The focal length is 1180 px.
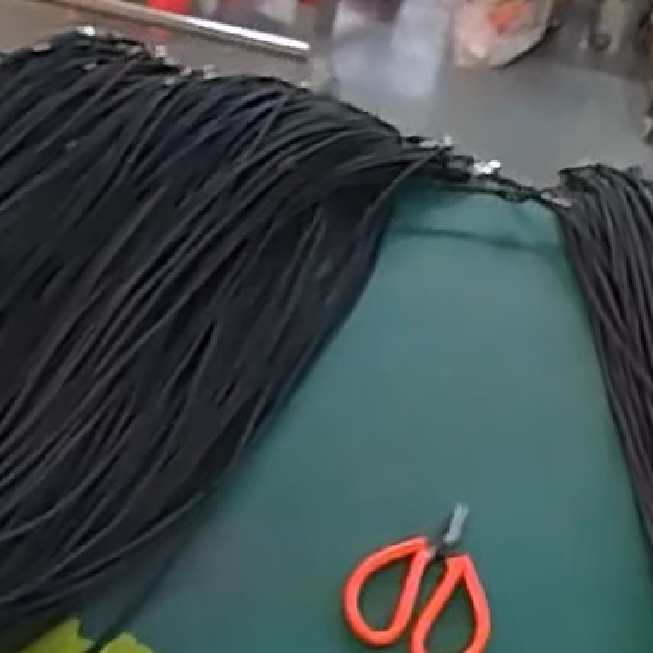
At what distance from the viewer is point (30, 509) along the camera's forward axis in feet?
1.970

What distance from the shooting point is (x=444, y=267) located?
0.878 meters

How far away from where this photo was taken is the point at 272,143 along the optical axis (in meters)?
0.902

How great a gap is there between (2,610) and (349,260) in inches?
15.04

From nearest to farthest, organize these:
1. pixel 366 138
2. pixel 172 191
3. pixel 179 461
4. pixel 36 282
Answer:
pixel 179 461 < pixel 36 282 < pixel 172 191 < pixel 366 138

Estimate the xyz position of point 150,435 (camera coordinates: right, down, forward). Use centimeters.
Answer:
(-10.3, 6.4, 68.6)

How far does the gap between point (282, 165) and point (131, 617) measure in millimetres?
393

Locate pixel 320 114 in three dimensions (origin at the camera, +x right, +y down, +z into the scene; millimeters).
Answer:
(-5, -169, 948)

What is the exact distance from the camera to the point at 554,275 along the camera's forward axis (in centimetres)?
88.8

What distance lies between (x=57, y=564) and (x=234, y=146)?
0.401 metres

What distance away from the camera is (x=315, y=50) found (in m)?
2.342

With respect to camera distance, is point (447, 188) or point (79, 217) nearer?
point (79, 217)

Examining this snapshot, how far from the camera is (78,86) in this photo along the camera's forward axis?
3.056ft

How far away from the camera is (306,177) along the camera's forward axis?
0.889 metres

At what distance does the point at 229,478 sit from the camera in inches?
27.20

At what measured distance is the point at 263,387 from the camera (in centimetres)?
74.3

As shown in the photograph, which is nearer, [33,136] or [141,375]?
[141,375]

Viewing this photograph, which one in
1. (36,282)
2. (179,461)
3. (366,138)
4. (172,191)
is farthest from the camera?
(366,138)

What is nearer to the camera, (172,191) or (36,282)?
(36,282)

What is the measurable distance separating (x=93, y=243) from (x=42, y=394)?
0.150 metres

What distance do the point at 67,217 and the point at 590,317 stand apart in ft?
1.230

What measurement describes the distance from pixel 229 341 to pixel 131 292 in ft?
0.242

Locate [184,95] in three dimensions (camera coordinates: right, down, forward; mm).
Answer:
(-114, -186, 948)
